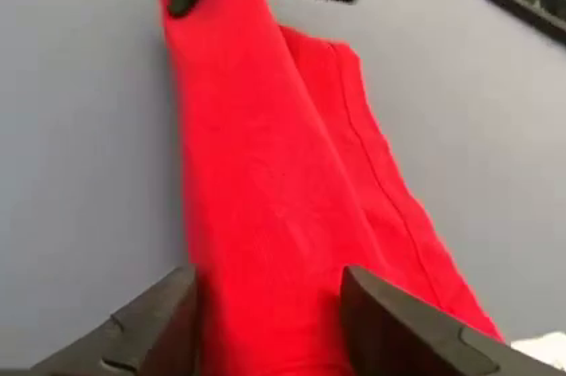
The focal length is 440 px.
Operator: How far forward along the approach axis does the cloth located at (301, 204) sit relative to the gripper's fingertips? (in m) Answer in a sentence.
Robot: The approach-axis offset between the TCP and the cloth located at (301, 204) is 0.021m.
